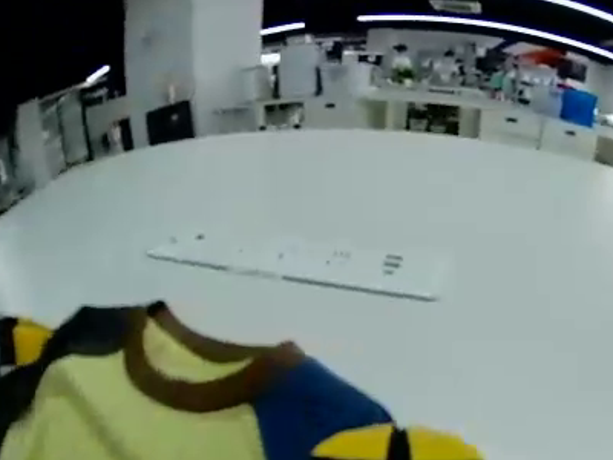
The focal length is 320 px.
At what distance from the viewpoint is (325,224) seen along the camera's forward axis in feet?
1.058

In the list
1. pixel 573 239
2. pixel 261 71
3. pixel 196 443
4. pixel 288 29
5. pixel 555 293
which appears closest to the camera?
pixel 196 443

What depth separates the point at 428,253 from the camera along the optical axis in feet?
0.838

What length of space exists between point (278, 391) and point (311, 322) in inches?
2.53

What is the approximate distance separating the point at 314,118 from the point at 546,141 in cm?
156.3

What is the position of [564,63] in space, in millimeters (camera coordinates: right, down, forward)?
(3553, -2749, 3211)

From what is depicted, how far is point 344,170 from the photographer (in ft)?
1.555

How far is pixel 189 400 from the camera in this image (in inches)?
6.02

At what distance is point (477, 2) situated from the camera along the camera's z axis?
390.2 centimetres

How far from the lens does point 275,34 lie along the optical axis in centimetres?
546.6

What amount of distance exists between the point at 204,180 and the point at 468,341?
473mm

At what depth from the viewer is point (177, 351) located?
0.615 ft

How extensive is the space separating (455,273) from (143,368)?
0.774ft

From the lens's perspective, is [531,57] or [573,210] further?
[531,57]

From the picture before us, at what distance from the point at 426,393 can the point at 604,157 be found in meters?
3.985

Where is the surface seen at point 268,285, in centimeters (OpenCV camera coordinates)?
(-3.0, 4.2, 24.5)

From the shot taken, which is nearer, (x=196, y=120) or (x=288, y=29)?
(x=196, y=120)

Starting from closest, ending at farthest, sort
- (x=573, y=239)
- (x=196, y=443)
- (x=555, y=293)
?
(x=196, y=443)
(x=555, y=293)
(x=573, y=239)

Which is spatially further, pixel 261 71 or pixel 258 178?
pixel 261 71

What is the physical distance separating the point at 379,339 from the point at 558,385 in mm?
113

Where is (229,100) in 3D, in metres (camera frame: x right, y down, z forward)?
(-0.763, -1.183, 2.752)

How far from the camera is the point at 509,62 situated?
12.713 feet

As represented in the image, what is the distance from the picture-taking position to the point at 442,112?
13.203 feet
